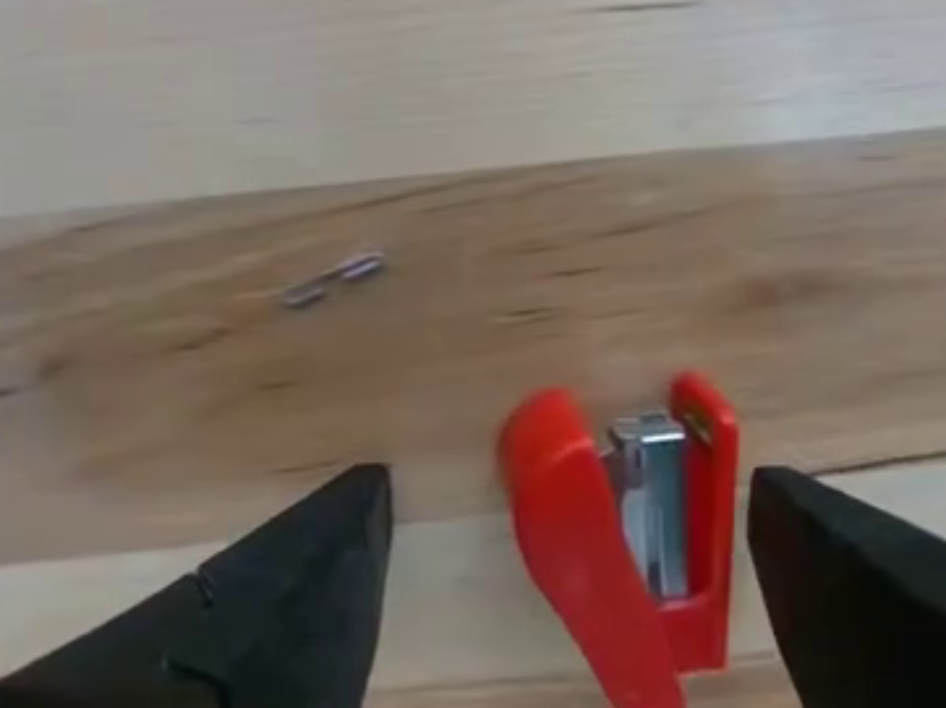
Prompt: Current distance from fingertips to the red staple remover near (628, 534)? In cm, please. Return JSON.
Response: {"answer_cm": 1.6}

